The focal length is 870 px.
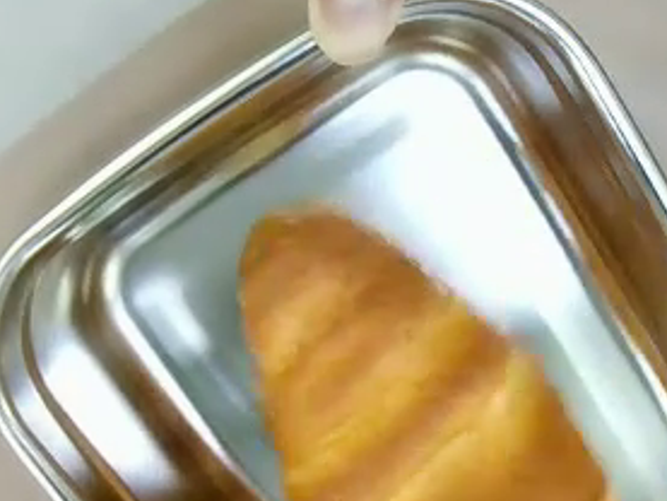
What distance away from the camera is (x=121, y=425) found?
0.197 m

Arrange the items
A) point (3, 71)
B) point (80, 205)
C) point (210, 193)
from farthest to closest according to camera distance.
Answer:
point (3, 71) > point (210, 193) > point (80, 205)

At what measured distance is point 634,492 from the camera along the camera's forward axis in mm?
217

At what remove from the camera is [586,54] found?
0.138 meters

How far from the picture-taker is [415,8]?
0.470ft

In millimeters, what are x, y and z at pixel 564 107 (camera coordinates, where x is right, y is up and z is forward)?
(49, 31, 182)

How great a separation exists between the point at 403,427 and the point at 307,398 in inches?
0.80

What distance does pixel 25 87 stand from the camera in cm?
106.7

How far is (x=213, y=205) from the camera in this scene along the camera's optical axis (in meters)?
0.198

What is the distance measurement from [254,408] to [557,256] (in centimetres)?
8.2

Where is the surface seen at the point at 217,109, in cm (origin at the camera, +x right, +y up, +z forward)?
(-2.0, 2.4, 14.7)

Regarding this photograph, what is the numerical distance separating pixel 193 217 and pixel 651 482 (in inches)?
5.35

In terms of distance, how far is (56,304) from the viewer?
0.181 m

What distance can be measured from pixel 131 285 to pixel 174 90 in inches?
1.80

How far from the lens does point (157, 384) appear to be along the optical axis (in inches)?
8.13

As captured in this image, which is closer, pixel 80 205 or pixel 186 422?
pixel 80 205

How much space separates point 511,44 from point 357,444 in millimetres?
91

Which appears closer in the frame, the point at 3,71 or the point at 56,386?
the point at 56,386

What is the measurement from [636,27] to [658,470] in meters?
0.114

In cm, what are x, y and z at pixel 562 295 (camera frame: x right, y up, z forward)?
(5.4, -1.0, 20.3)

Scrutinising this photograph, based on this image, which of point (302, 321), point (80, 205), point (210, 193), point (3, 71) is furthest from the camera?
point (3, 71)

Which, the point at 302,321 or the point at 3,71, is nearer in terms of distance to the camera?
the point at 302,321

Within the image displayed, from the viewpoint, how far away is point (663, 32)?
0.625 feet
